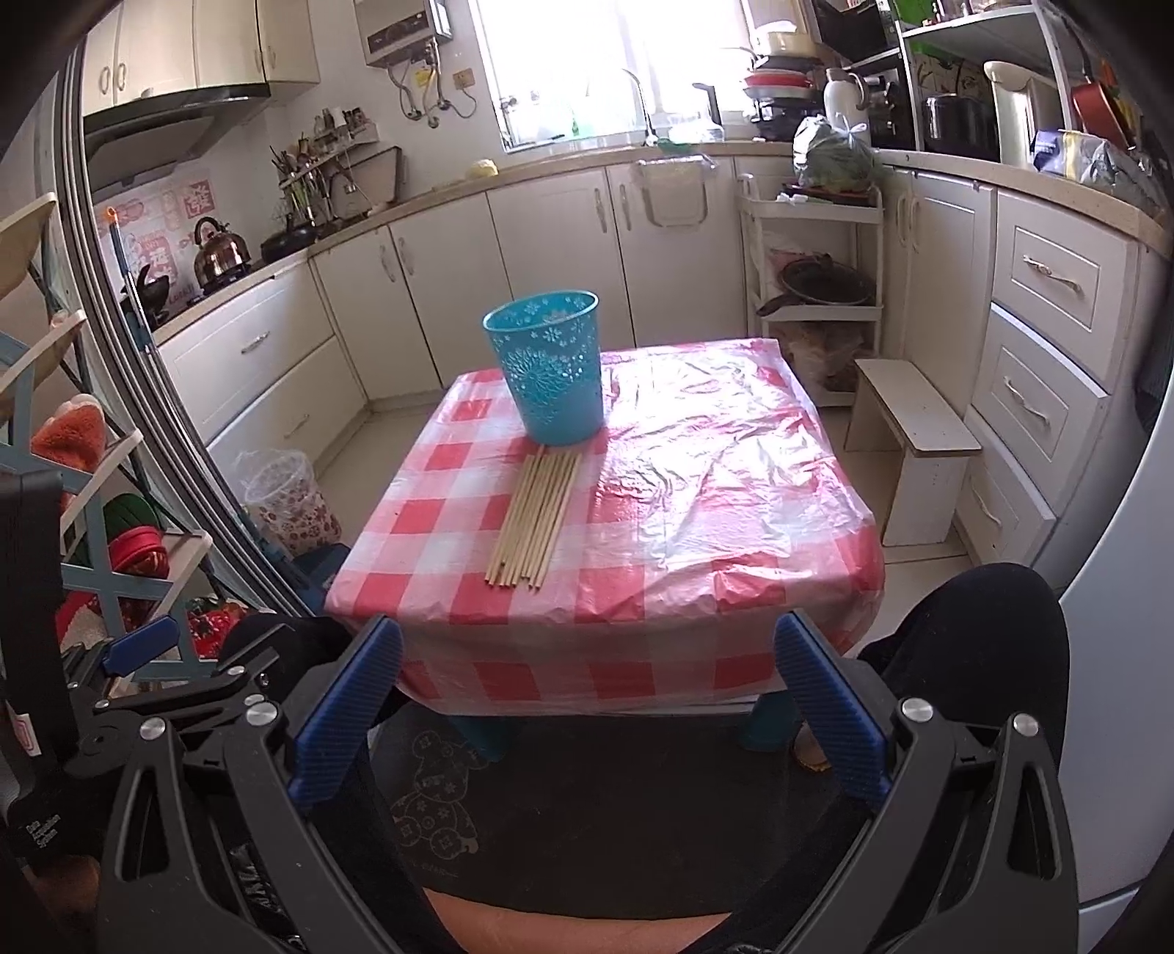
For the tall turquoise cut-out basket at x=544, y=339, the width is 10.9 centimetres.
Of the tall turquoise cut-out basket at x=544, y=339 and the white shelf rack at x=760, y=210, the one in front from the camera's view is the tall turquoise cut-out basket.
